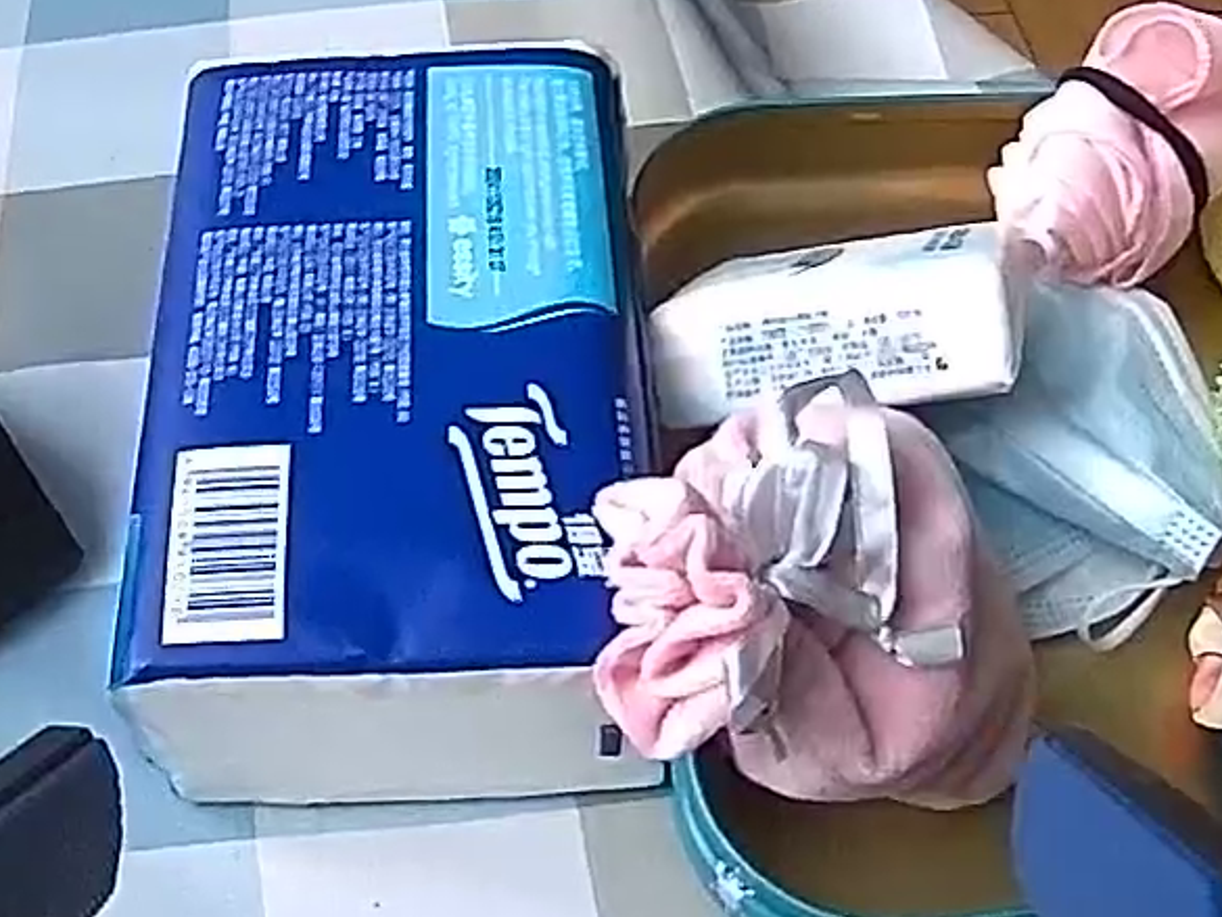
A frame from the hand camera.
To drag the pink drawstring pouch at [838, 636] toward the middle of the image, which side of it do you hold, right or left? left
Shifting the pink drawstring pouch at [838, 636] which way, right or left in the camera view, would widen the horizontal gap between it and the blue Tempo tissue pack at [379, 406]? right
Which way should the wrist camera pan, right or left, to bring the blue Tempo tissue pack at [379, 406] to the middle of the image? left
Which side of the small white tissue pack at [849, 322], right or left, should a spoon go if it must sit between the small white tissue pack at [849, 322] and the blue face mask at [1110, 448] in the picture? right
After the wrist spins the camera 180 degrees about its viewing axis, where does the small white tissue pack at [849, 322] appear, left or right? left
